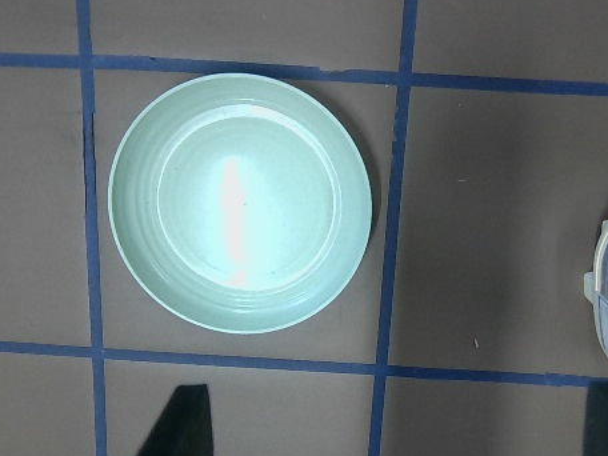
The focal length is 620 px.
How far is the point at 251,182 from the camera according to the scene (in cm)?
49.1

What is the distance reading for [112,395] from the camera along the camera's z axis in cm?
54.7

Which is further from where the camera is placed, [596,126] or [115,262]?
[115,262]

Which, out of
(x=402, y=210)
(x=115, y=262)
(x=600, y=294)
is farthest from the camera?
(x=115, y=262)

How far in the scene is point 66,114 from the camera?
49.7cm

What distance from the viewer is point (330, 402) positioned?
0.530 meters

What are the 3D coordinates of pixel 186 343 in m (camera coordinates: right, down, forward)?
(-0.099, 0.097, 0.530)

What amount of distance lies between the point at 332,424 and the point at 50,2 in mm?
401

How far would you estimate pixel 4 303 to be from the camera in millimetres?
537

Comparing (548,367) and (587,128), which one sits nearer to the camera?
(587,128)

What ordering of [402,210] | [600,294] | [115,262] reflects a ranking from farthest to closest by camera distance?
[115,262] → [402,210] → [600,294]

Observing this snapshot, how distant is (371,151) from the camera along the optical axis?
481 millimetres

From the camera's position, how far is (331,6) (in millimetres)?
461

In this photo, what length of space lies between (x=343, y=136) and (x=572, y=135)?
0.175 m

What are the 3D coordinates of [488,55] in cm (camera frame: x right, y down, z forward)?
(13.7, -12.8, 45.8)

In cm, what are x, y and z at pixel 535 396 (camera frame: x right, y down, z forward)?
(19.6, 14.3, 51.3)

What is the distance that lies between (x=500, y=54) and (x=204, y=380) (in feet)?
1.168

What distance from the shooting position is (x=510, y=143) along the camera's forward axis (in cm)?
47.0

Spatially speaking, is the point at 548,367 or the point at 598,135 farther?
the point at 548,367

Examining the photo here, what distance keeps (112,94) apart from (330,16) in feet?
0.574

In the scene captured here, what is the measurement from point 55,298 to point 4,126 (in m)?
0.142

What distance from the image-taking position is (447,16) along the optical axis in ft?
1.492

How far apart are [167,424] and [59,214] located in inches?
16.90
